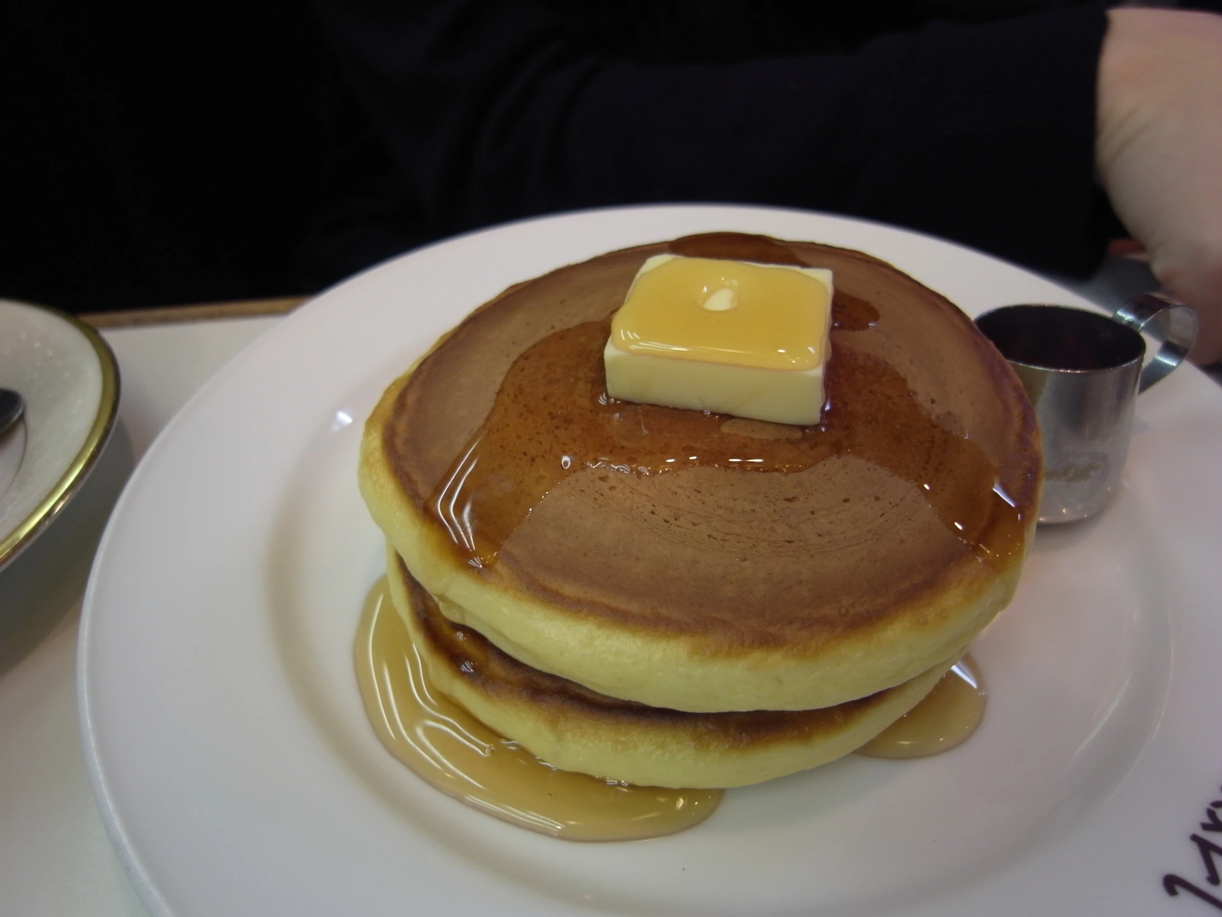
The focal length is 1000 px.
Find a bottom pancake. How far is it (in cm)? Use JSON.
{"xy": [636, 726], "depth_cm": 18.1}
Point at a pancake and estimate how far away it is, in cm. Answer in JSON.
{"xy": [711, 498], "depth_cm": 18.3}
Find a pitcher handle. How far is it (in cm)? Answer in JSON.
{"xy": [1162, 329], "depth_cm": 24.5}
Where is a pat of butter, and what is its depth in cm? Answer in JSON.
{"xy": [722, 337], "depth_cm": 19.1}
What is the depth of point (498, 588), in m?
0.176
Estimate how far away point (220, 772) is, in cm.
17.6
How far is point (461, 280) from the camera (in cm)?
29.4
